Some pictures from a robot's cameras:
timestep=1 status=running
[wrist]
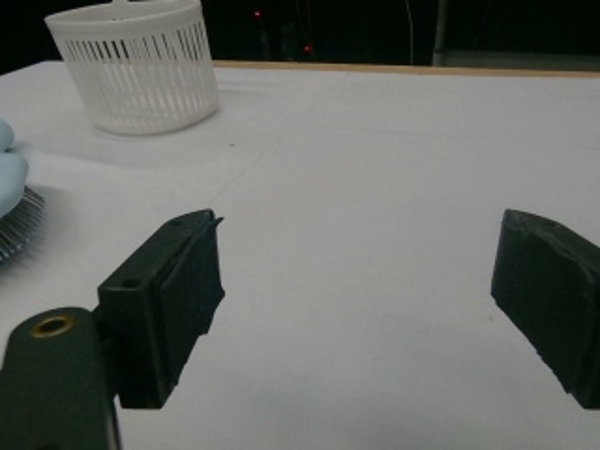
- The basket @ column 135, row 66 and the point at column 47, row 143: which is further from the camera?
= point at column 47, row 143
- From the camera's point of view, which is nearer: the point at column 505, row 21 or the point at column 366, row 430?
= point at column 366, row 430
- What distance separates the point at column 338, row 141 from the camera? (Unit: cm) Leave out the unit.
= 31.7
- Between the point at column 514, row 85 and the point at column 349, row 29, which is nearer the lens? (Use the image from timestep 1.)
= point at column 514, row 85
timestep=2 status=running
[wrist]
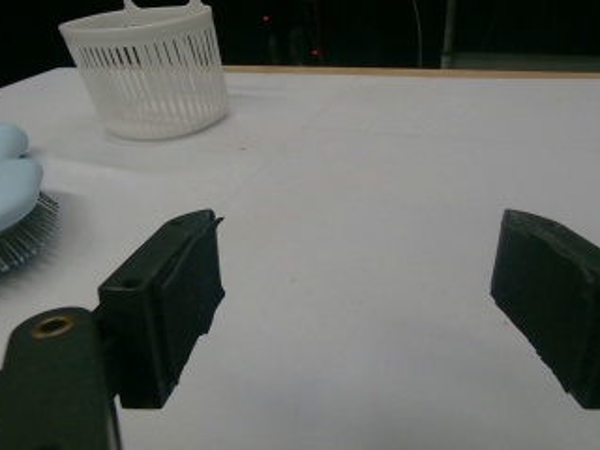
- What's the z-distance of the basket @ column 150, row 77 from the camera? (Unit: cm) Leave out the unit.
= 33.3
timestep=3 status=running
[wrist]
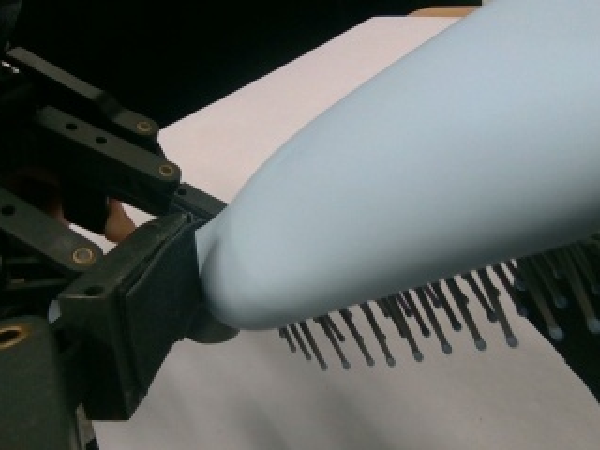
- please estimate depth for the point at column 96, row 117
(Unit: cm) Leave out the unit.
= 14.1
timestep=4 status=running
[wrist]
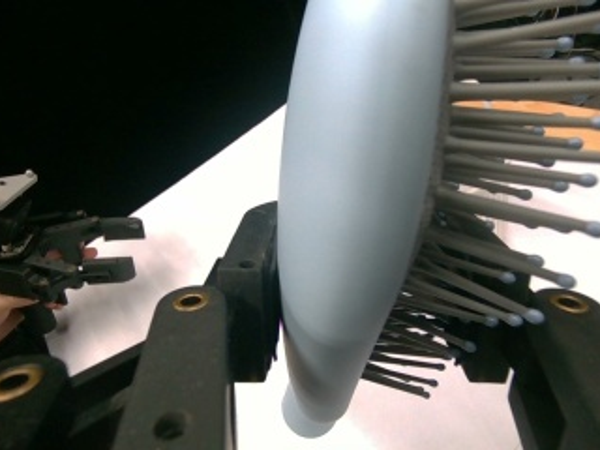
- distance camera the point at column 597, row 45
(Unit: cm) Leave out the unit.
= 157.8
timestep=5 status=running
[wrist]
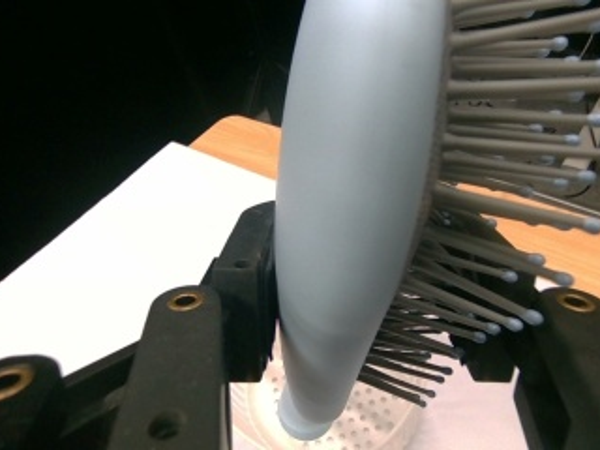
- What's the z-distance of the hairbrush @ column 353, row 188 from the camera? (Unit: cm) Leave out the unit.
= 5.4
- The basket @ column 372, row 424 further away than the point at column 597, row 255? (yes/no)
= No.
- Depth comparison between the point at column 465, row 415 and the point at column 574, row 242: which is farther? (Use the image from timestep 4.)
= point at column 574, row 242
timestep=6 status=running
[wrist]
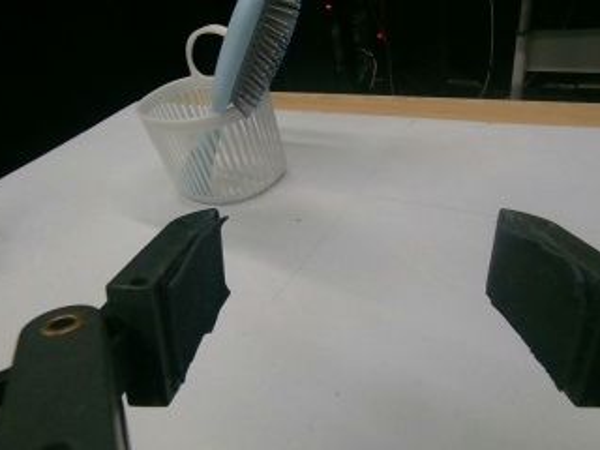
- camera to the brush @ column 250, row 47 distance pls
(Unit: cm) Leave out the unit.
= 28.9
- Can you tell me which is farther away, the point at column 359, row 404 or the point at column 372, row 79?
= point at column 372, row 79
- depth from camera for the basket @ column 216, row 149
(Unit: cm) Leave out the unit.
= 35.9
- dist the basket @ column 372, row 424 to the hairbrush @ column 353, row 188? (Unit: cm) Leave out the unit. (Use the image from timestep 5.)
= 25.3
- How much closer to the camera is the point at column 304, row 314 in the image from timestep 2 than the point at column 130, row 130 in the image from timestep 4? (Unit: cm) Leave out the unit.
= 91.5
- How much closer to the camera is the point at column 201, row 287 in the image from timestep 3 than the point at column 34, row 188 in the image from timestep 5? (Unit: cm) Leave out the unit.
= 89.6
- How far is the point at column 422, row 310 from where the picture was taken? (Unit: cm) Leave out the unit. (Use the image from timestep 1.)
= 17.4
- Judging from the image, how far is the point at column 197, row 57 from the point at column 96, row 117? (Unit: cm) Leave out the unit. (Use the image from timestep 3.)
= 99.5
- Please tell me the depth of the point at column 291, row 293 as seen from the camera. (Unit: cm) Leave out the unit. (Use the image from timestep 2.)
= 19.4
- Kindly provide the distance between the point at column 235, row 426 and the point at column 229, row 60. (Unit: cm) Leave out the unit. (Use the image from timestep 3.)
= 105.5
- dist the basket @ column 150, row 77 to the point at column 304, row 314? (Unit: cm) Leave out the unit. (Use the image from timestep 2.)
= 24.9
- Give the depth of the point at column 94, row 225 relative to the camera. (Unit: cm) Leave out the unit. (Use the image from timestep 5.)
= 47.7
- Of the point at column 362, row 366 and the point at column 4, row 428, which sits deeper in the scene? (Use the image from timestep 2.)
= point at column 362, row 366
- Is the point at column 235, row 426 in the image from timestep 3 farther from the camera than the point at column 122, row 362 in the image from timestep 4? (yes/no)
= Yes.
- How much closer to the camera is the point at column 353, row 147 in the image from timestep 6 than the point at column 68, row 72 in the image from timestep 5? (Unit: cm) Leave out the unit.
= 52.7
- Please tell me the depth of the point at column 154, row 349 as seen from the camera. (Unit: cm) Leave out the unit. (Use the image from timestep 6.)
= 7.1
